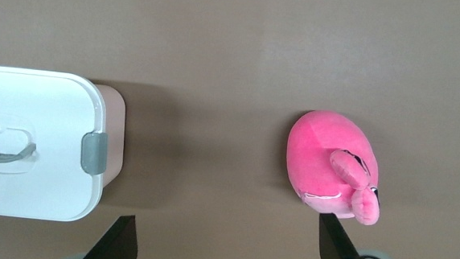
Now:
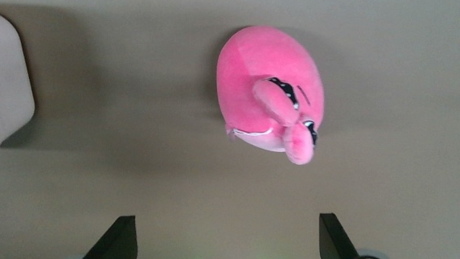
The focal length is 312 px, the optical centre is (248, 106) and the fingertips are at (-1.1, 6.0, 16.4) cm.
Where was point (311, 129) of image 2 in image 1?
[376, 195]
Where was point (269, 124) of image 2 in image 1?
[338, 189]
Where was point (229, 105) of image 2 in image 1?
[301, 173]
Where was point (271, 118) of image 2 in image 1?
[342, 184]
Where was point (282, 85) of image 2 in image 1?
[353, 156]
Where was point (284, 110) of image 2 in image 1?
[360, 174]
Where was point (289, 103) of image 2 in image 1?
[362, 169]
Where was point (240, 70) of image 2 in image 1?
[313, 143]
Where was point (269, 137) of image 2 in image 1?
[337, 201]
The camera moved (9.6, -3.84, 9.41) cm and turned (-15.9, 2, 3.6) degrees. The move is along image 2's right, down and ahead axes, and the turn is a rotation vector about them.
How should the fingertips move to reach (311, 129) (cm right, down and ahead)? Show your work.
Match in image 1: (376, 195)
Lens distortion: small
With the camera's turn undone = (376, 195) rotated by (15.9, -2, -3.6) degrees = (362, 98)
Disparity in x = 362 - 311 = 51 px
Pixels from centre = 362 - 248 = 114 px
Depth = (focal length * move right - pixels from centre * move ahead) / disparity = (312 * 9.6 - 114 * 9.41) / 51 = (2995.2 - 1072.74) / 51 = 1922.46 / 51 = 37.7 cm
Right of the camera = (x - centre x) * depth / focal length = (311 - 248) * 37.7 / 312 = 7.6 cm
Down from the camera = (y - centre y) * depth / focal length = (129 - 106) * 37.7 / 312 = 2.8 cm
Offset = (right, down, depth) - fingertips = (7.6, 2.8, 37.7) - (-1.1, 6.0, 16.4) = (8.7, -3.2, 21.3) cm
Would the fingertips close on that exact spot? no
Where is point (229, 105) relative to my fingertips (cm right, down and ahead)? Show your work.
Match in image 1: (301, 173)
Lens distortion: small
With the camera's turn undone = (301, 173) rotated by (15.9, -2, -3.6) degrees = (290, 82)
Disparity in x = 290 - 229 = 61 px
Pixels from centre = 290 - 248 = 42 px
Depth = (focal length * move right - pixels from centre * move ahead) / disparity = (312 * 9.6 - 42 * 9.41) / 61 = (2995.2 - 395.22) / 61 = 2599.98 / 61 = 42.6 cm
Right of the camera = (x - centre x) * depth / focal length = (229 - 248) * 42.6 / 312 = -2.6 cm
Down from the camera = (y - centre y) * depth / focal length = (105 - 106) * 42.6 / 312 = -0.1 cm
Offset = (right, down, depth) - fingertips = (-2.6, -0.1, 42.6) - (-1.1, 6.0, 16.4) = (-1.5, -6.1, 26.2) cm
Would the fingertips close on that exact spot? no
